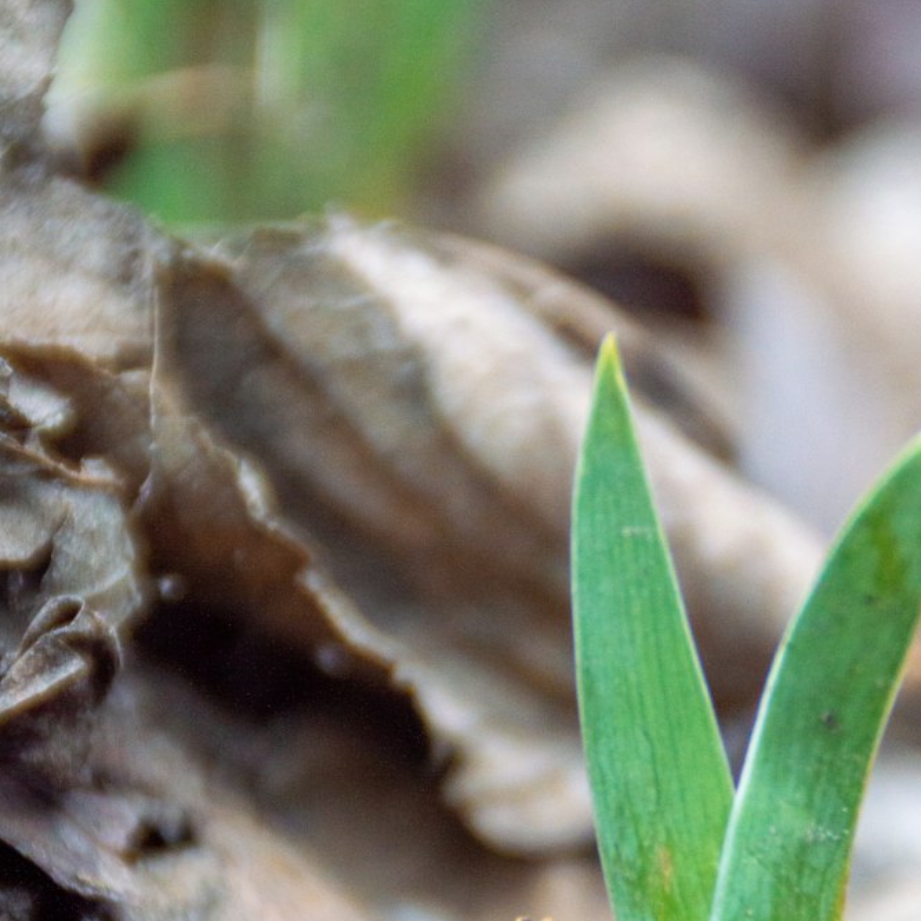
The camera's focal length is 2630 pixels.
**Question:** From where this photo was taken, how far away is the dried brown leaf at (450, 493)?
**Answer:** Estimated at 0.186 m.

